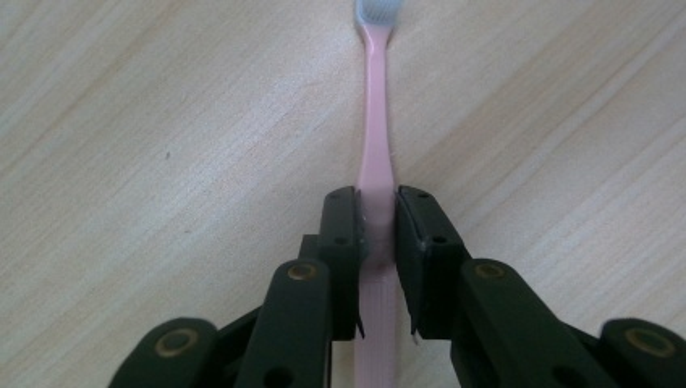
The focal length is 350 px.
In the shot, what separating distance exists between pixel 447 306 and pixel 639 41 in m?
0.109

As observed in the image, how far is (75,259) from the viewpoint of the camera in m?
0.112

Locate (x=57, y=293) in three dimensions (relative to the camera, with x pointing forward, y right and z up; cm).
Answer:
(11.3, -9.3, -3.2)

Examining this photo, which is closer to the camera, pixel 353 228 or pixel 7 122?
pixel 353 228

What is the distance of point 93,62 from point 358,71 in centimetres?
8.2

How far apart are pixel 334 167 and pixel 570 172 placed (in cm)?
7.7

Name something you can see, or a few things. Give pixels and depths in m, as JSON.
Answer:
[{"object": "pink toothbrush", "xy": [372, 146], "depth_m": 0.104}]

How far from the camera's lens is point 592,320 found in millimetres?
117

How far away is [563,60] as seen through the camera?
0.111 m

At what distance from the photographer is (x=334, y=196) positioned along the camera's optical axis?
98mm

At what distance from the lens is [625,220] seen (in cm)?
11.5

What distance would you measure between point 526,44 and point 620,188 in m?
0.056

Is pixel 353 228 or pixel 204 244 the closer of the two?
pixel 353 228

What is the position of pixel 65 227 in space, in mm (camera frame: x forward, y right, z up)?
(111, -89, -10)

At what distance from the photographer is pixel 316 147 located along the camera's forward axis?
0.111m

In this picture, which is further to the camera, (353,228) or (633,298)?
(633,298)

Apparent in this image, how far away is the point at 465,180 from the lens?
0.370 feet

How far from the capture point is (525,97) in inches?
4.40
